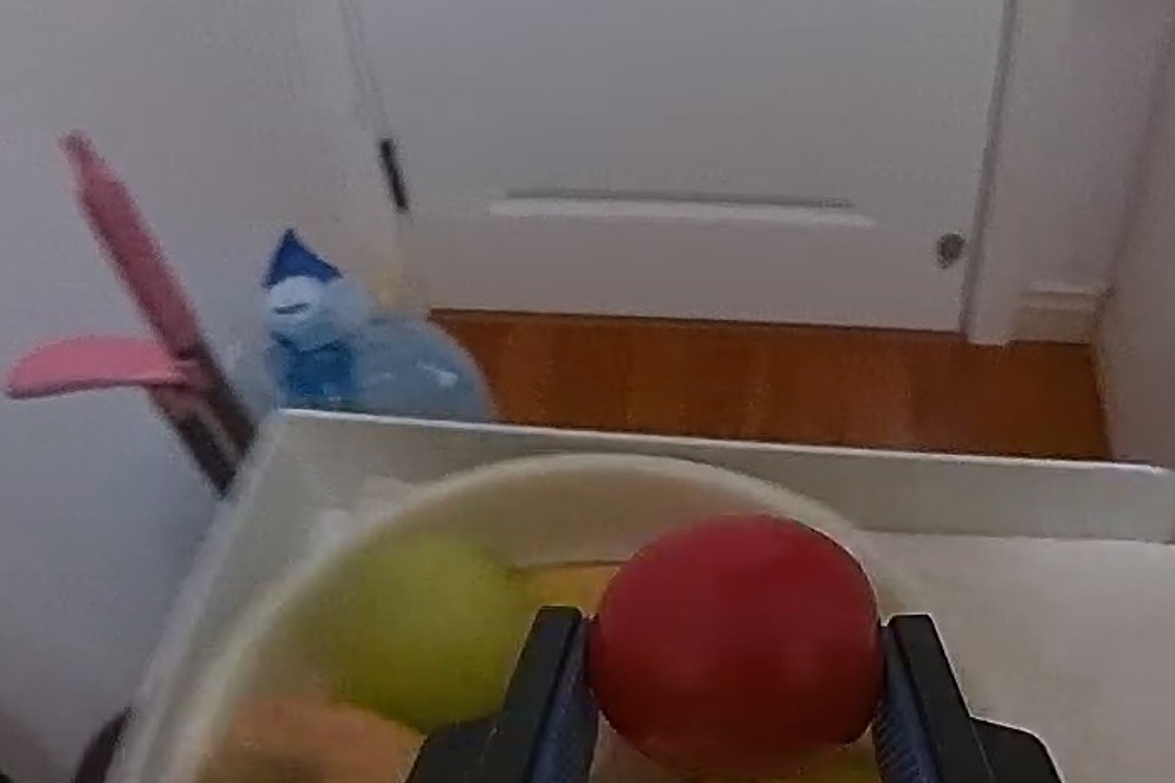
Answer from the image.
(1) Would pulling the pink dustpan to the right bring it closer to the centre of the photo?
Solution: yes
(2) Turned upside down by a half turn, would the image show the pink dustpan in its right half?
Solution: yes
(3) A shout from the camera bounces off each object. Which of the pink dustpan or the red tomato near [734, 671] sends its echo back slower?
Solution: the pink dustpan
